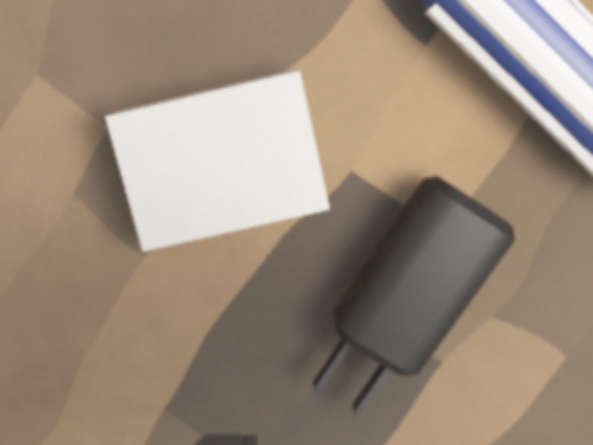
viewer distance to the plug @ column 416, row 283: 21.2 centimetres
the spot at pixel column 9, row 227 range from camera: 22.8 centimetres
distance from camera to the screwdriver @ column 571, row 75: 20.0 centimetres
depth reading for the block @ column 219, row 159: 20.7 centimetres
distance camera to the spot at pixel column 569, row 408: 24.3 centimetres
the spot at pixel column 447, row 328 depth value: 21.7 centimetres
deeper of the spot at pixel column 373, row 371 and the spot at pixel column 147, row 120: the spot at pixel column 373, row 371
